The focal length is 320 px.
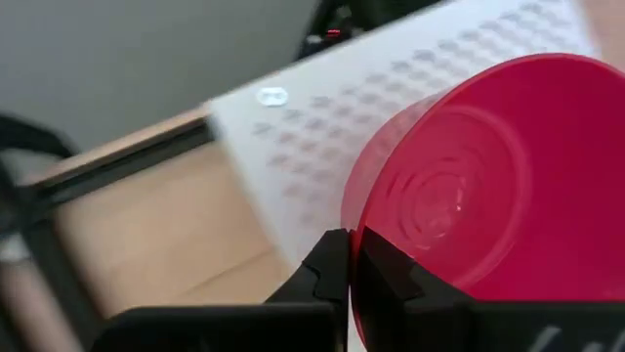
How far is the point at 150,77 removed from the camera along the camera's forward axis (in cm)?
106.5

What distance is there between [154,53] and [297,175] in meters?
1.138

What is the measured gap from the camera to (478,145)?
13.9cm

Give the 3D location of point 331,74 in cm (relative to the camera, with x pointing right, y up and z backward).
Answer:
(0.8, 5.4, -16.4)

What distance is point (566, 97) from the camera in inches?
4.74

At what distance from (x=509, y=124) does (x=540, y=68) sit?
0.030 m

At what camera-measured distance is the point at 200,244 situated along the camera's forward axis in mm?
293

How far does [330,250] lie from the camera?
8.3 centimetres

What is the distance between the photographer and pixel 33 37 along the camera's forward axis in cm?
99.4

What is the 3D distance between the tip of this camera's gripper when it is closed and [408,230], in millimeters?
47

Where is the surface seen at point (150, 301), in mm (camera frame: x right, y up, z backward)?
(-149, -111, -283)

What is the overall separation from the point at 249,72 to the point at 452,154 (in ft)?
3.630

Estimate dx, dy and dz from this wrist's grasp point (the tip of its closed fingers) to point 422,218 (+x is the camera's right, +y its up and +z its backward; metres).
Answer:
(0.039, 0.001, -0.035)

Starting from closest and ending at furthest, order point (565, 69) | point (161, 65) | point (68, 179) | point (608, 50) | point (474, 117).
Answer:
point (565, 69), point (474, 117), point (68, 179), point (608, 50), point (161, 65)

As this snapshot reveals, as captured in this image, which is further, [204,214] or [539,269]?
[204,214]

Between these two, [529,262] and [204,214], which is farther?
[204,214]

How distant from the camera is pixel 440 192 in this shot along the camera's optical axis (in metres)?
0.143

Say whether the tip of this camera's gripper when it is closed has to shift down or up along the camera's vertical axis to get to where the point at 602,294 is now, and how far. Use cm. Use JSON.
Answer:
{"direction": "down", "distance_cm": 2.8}

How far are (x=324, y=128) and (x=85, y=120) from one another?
1152 millimetres

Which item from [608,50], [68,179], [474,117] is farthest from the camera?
[608,50]

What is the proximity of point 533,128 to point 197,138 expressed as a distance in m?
0.250

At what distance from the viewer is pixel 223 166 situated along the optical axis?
0.980ft

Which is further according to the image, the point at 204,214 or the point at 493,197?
the point at 204,214

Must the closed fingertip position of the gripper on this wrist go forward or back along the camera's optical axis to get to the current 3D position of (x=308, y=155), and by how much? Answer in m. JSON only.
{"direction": "forward", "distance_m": 0.052}

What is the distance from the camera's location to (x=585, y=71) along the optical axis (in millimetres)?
110

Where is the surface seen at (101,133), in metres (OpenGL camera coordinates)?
(-0.703, 0.150, -1.028)
